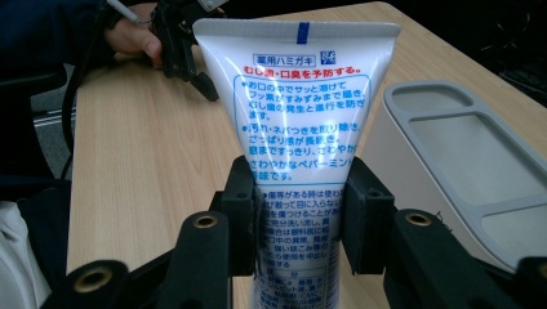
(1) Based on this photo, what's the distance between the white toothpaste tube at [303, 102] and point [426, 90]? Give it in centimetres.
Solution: 18.7 cm.
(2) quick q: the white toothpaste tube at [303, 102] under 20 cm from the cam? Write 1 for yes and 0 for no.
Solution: 1
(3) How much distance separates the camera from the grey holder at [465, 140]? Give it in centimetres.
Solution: 22.5 cm.
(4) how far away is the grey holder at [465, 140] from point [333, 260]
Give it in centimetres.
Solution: 19.7 cm.
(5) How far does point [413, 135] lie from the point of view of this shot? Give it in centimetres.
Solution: 18.7 cm.
